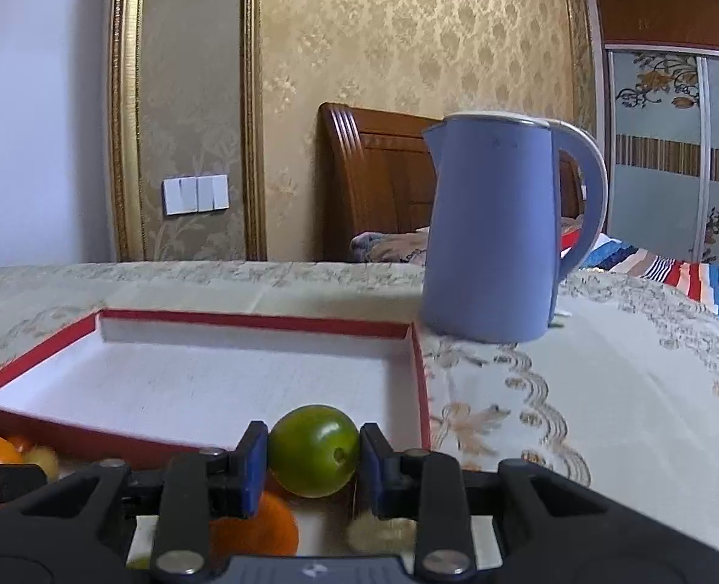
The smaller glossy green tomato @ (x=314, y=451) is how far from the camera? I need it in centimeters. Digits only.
12.6
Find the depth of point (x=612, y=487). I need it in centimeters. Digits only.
23.1
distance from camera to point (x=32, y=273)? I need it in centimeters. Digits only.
70.0
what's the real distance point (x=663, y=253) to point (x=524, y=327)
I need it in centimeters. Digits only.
335.2
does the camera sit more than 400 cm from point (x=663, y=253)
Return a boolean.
false
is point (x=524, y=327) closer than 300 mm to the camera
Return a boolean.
false
